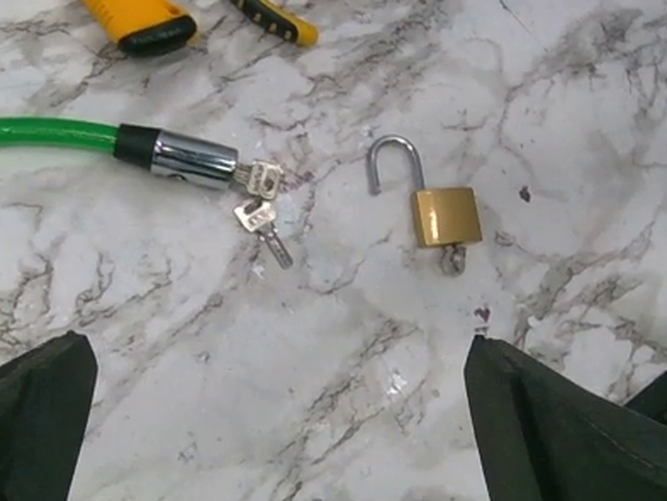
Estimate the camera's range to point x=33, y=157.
About 31.2 cm.
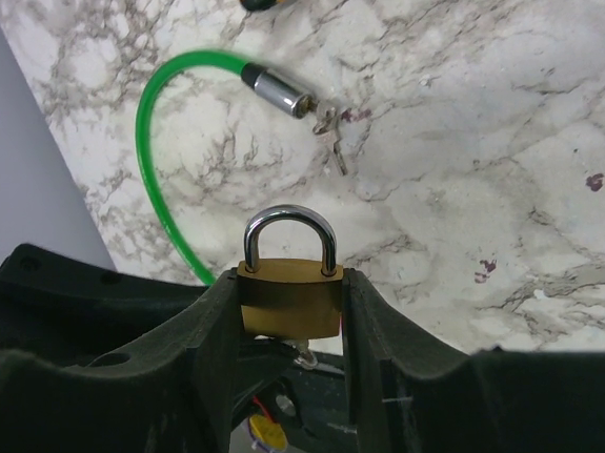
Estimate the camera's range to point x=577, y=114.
About 19.7 cm.
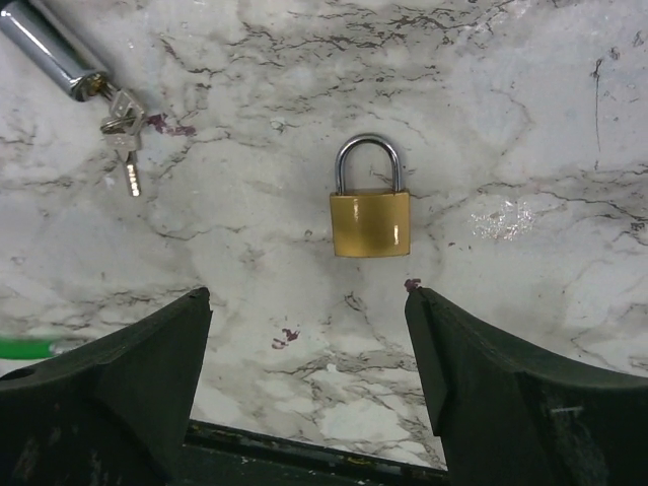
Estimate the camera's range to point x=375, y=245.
About 18.6 cm.
